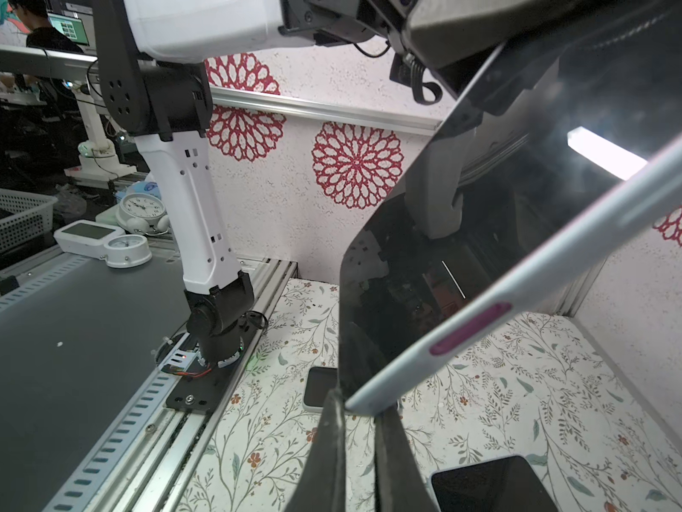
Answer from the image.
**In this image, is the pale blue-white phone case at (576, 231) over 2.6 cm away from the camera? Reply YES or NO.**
YES

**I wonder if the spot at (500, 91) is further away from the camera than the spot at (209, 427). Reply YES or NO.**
NO

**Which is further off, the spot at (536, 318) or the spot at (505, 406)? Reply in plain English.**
Of the two, the spot at (536, 318) and the spot at (505, 406), the farther is the spot at (536, 318).

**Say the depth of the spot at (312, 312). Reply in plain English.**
As far as I can tell, the spot at (312, 312) is 62.0 cm from the camera.

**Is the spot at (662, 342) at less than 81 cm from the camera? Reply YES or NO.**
YES

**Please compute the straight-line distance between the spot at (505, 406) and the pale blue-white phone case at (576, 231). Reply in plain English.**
The spot at (505, 406) and the pale blue-white phone case at (576, 231) are 53.4 cm apart.

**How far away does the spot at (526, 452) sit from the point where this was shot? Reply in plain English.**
Along the camera's viewing axis, the spot at (526, 452) is 40.3 cm out.

